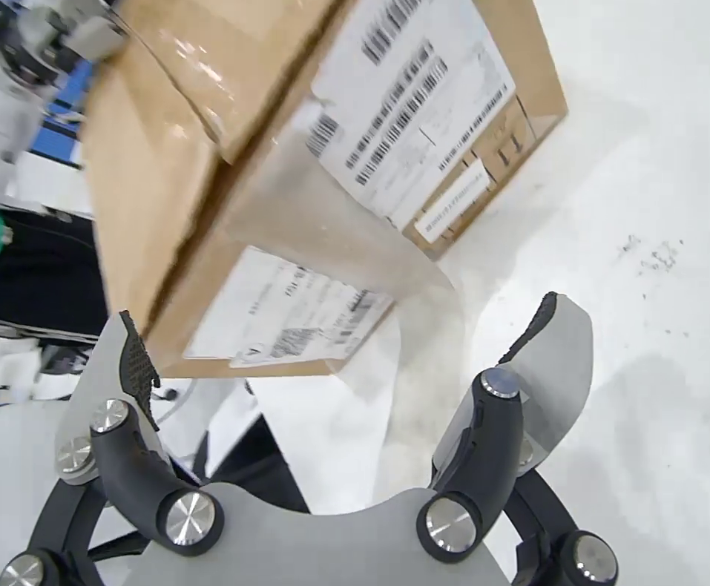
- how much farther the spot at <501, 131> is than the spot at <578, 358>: 102 millimeters
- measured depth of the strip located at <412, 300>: 258 millimeters
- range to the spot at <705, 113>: 169 millimeters
